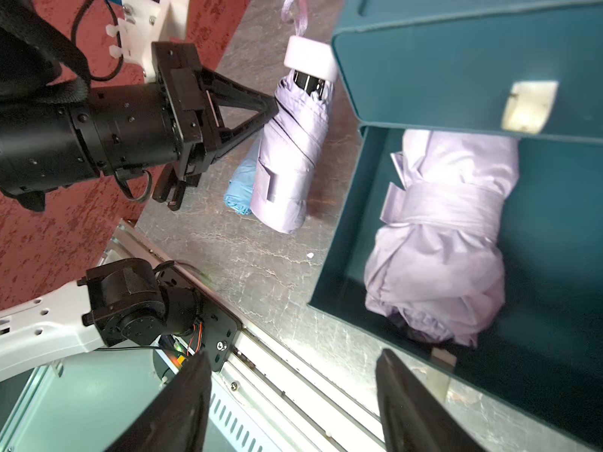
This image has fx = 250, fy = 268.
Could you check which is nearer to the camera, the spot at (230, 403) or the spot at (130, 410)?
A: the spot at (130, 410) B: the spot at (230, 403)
B
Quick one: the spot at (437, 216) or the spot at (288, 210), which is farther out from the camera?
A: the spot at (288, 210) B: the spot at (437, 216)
A
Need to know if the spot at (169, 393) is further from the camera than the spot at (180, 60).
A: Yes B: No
B
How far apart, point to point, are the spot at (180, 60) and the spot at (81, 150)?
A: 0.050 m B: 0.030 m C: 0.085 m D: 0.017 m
C
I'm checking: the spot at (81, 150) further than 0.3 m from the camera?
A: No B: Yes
A
